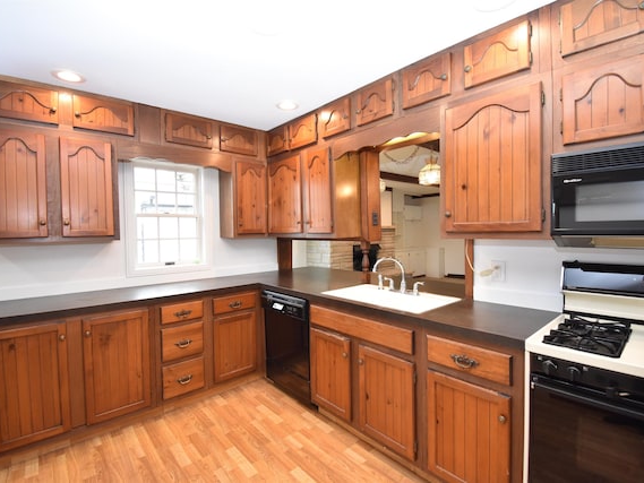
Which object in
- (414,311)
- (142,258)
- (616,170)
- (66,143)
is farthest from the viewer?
(142,258)

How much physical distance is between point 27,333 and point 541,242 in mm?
3026

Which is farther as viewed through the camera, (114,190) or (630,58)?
(114,190)

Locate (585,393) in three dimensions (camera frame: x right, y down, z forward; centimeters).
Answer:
(97, 56, 122)

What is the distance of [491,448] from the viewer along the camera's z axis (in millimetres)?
1499

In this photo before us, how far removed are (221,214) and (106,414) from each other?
6.17 feet

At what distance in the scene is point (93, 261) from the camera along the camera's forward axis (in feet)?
8.74

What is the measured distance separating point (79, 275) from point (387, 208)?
560 centimetres

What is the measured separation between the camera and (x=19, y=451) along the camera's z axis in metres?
1.99

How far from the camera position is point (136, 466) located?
194 cm

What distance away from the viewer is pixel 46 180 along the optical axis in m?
2.24

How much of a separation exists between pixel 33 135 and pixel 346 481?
115 inches

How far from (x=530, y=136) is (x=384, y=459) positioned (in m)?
1.95

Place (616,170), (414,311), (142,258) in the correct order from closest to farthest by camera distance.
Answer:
(616,170), (414,311), (142,258)

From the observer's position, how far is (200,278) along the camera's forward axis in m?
3.22

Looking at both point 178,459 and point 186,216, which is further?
point 186,216

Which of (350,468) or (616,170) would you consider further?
(350,468)

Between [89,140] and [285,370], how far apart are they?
2289 mm

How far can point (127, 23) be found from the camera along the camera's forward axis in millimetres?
1648

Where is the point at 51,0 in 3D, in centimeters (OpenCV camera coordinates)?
(-122, -109, 149)

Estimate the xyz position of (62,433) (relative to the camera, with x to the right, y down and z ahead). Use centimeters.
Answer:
(-165, 123, 210)

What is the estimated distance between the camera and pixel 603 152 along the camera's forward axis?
4.43 ft

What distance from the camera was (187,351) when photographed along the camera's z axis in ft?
8.38
